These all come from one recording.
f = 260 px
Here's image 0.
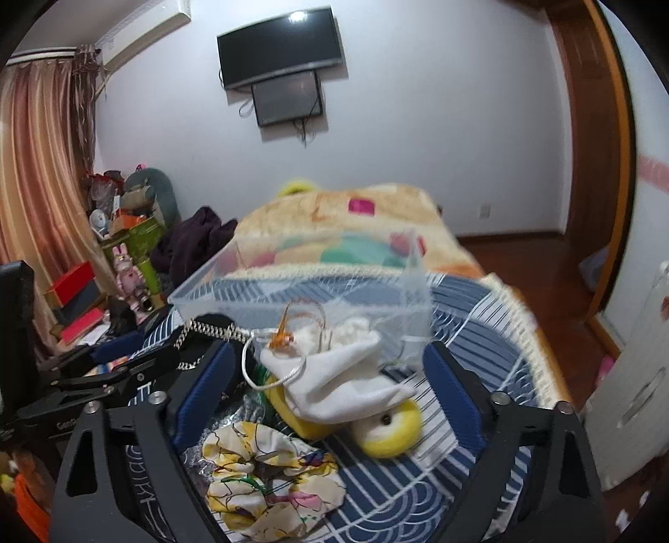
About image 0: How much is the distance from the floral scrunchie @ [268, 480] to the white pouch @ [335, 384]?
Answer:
9.5 cm
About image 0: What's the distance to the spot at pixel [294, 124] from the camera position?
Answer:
134.6 cm
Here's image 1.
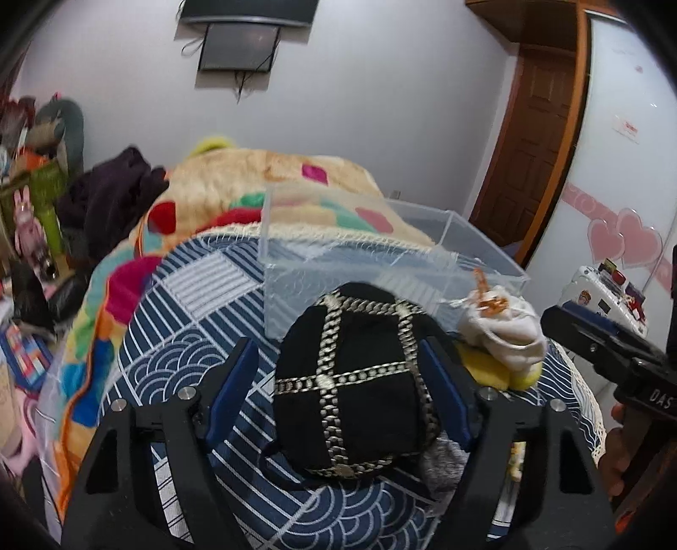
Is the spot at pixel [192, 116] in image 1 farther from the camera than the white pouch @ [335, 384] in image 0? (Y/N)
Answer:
Y
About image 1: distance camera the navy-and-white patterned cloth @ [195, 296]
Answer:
20.1 cm
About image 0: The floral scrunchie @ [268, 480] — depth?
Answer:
13.8 cm
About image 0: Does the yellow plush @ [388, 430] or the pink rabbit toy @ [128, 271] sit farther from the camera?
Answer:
The pink rabbit toy
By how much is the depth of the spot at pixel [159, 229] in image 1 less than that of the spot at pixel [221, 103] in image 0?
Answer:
78.1 cm
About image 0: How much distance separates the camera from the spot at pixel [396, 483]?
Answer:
12.6 cm
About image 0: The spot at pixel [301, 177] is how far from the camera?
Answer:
152.2 cm
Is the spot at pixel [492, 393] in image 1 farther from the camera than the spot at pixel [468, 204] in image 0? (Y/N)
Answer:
N
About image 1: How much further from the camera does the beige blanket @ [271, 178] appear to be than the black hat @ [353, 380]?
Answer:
53.3 cm
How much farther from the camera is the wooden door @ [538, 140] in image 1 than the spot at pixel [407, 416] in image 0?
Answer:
122.8 cm
